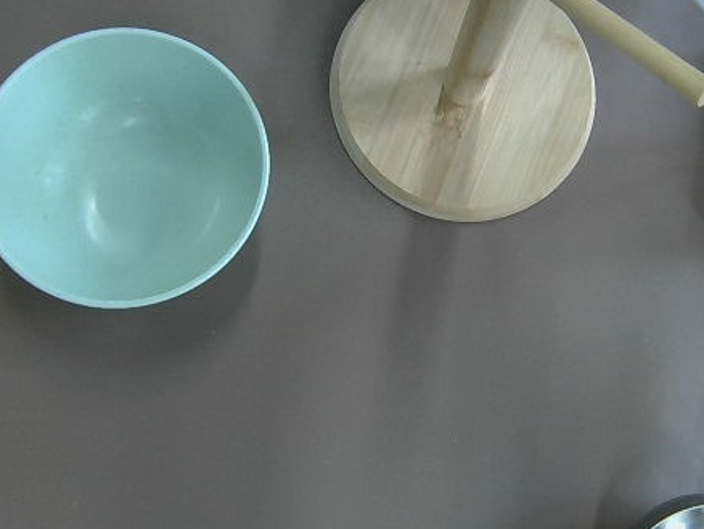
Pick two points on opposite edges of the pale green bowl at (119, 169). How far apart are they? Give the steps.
Physical size: about 13.2 cm
Opposite edges: (57, 44), (181, 292)
Apparent size = sqrt((181 - 57)^2 + (292 - 44)^2) = 277 px
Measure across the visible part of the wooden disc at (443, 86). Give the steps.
Physical size: about 14.7 cm
Opposite edges: (343, 35), (579, 156)
Apparent size = sqrt((579 - 343)^2 + (156 - 35)^2) = 265 px
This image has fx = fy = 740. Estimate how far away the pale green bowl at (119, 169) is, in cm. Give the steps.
Depth = focal length * physical size / apparent size = 740 * 13.2 / 277 = 35.3 cm
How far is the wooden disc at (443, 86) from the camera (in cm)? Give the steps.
Depth = focal length * physical size / apparent size = 740 * 14.7 / 265 = 41.0 cm
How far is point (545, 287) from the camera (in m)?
0.41
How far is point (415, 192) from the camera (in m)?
0.40
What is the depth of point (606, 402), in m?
0.41
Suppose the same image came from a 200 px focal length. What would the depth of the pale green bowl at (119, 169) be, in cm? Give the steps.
Depth = focal length * physical size / apparent size = 200 * 13.2 / 277 = 9.5 cm
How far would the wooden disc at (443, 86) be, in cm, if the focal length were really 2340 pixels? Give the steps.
Depth = focal length * physical size / apparent size = 2340 * 14.7 / 265 = 129.8 cm
